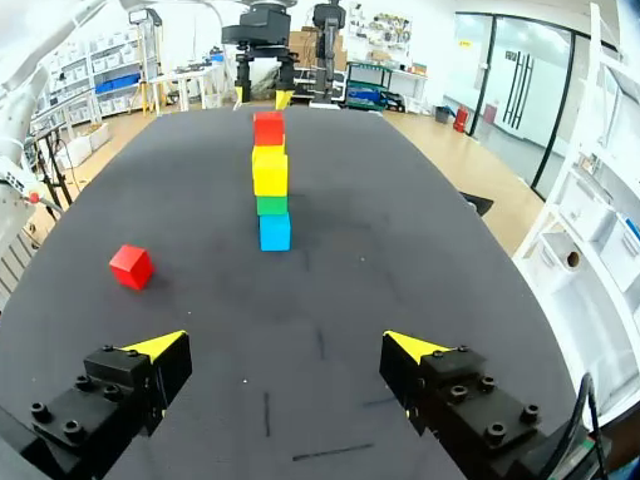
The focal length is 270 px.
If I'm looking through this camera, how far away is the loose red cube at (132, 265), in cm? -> Estimated at 19.5 centimetres.
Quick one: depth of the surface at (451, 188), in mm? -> Depth: 432 millimetres.
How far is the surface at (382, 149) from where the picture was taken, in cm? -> Its depth is about 51.9 centimetres.
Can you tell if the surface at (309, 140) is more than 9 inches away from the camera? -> Yes.
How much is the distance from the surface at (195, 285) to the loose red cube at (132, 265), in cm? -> It comes to 6.4 centimetres.
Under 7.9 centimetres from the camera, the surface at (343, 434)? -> No.
